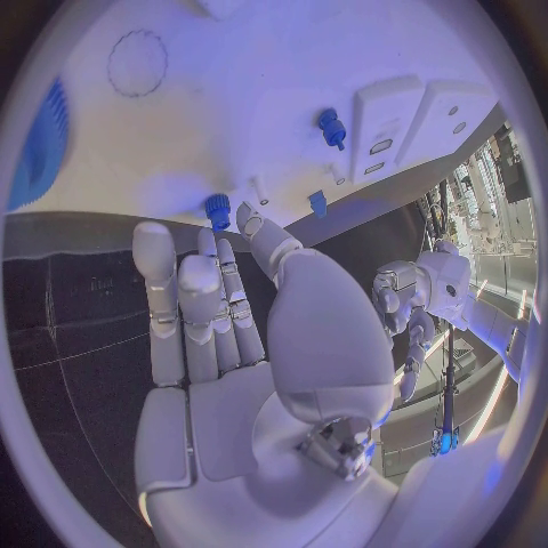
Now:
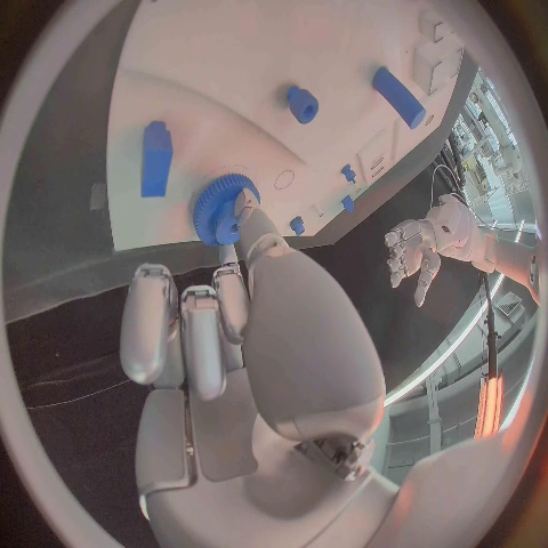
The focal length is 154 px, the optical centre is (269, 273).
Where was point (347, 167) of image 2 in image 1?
[333, 111]
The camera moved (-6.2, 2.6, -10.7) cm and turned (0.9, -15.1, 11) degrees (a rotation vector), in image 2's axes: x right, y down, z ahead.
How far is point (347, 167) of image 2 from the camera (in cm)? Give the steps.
Same point in image 1: (333, 111)
Lens distortion: too large to triangulate
Depth by eye ≈ 16.6 cm
